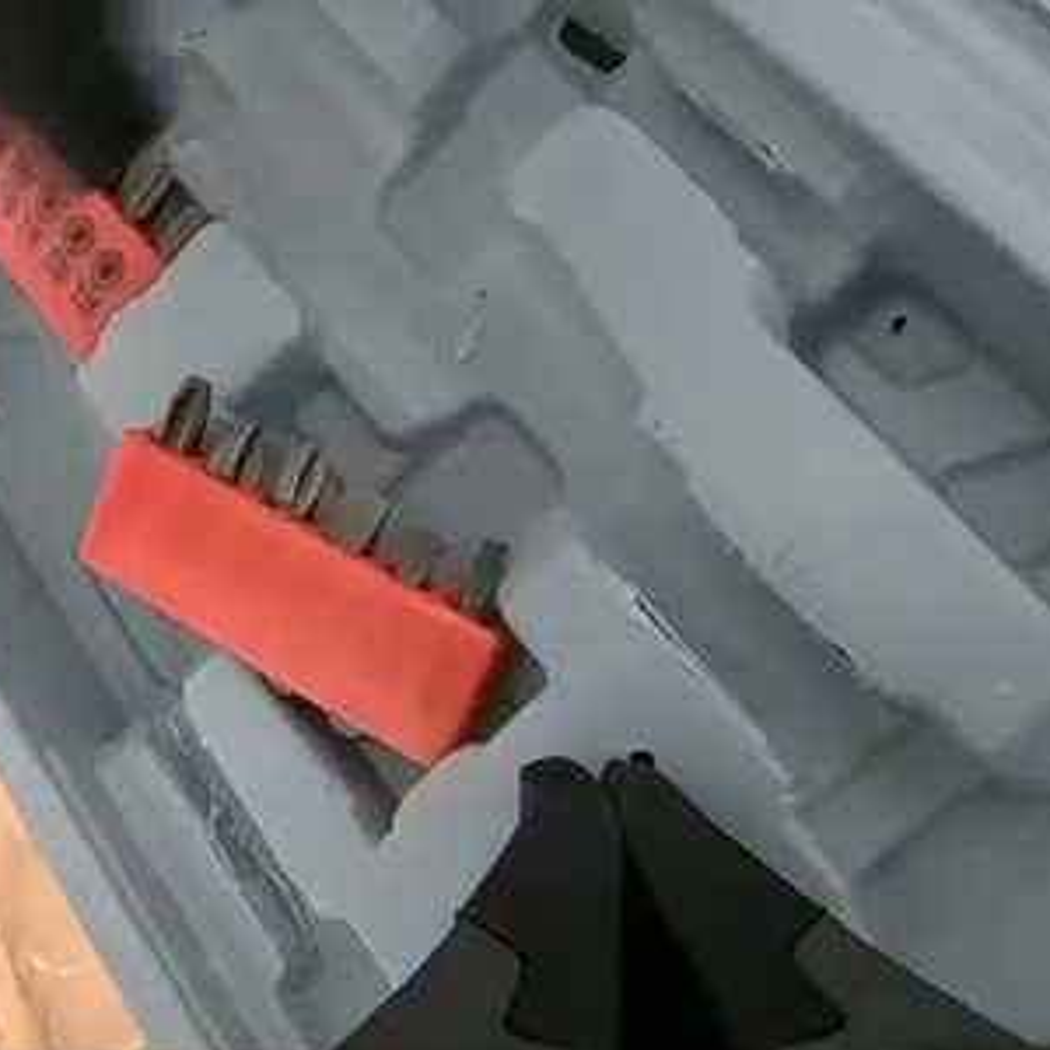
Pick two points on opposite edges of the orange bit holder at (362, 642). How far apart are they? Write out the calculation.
Real size ≈ 1.7 cm
Edges: (250, 665), (322, 537)
Apparent size = √((322 − 250)² + (665 − 537)²) = 147 px
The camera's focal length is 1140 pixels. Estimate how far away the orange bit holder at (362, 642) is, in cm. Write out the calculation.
Distance = focal length × real size / apparent size = 1140 × 1.7 / 147 = 13.2 cm
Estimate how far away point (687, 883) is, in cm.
8.0
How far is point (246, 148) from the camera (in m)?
0.141
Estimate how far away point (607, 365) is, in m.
0.124
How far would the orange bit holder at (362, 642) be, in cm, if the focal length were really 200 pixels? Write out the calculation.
Distance = focal length × real size / apparent size = 200 × 1.7 / 147 = 2.3 cm
